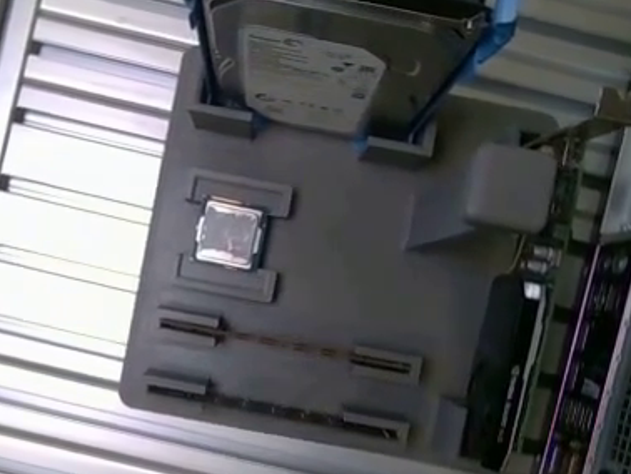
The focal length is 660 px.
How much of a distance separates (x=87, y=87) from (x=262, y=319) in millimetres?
165

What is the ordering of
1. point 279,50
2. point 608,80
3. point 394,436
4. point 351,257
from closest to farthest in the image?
point 279,50 < point 394,436 < point 351,257 < point 608,80

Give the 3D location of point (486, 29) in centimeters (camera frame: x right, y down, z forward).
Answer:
(5.8, -7.0, 23.7)

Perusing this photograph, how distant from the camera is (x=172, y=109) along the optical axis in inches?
14.61

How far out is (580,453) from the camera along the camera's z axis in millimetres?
335

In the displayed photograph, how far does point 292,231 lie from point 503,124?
0.13 metres

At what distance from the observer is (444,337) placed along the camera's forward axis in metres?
0.37

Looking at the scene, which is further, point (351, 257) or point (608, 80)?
point (608, 80)

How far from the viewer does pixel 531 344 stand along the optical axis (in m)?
0.30

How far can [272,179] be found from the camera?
370mm

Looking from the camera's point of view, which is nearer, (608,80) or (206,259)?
(206,259)

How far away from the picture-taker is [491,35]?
9.38 inches

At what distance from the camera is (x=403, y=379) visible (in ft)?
1.16

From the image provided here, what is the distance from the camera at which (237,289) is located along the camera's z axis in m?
0.35

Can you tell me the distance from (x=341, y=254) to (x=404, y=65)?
0.13m

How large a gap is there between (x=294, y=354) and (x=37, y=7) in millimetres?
245

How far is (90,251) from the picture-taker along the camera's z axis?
0.36 m

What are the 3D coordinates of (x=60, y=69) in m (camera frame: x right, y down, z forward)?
(-0.145, -0.095, 0.374)

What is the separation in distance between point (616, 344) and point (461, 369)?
79mm

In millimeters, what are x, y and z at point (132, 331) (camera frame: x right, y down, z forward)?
(-101, 52, 357)

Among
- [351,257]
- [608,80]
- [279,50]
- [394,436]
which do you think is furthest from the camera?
[608,80]

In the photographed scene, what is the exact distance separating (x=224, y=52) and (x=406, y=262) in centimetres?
15.6

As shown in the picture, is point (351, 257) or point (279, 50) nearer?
point (279, 50)
